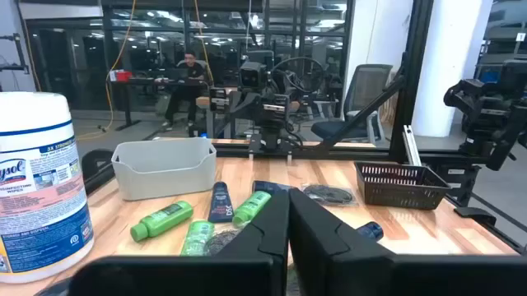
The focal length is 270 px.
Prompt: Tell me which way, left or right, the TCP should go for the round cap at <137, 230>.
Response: Left.

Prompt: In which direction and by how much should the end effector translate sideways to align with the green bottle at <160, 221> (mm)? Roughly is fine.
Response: 172 millimeters to the left.

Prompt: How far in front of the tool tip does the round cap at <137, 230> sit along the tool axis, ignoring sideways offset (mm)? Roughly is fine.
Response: 227 millimeters.

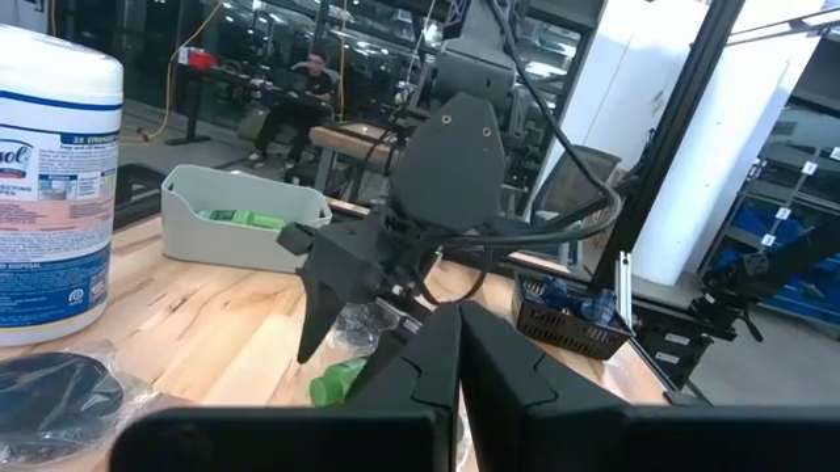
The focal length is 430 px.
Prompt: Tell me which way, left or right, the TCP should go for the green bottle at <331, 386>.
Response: Left.

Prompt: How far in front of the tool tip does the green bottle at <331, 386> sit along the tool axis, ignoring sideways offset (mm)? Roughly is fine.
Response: 181 millimeters.

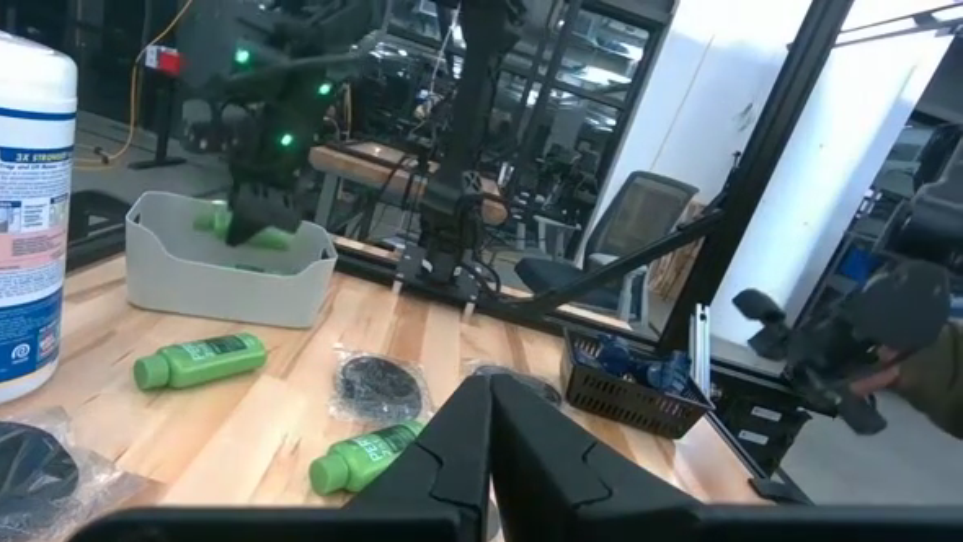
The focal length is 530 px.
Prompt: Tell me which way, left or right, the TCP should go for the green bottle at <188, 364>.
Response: Left.

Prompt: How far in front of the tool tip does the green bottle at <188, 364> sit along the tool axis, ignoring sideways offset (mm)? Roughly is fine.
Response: 257 millimeters.

